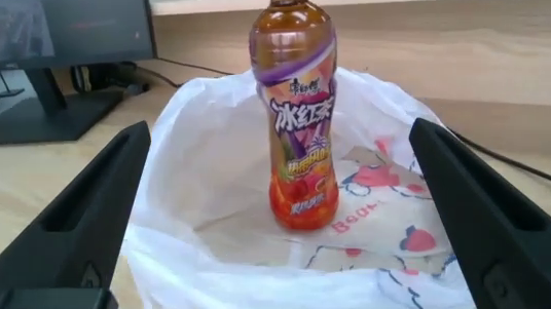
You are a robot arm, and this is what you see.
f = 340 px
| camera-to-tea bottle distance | 24.0 centimeters |
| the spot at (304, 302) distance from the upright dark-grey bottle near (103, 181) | Upright dark-grey bottle not visible |
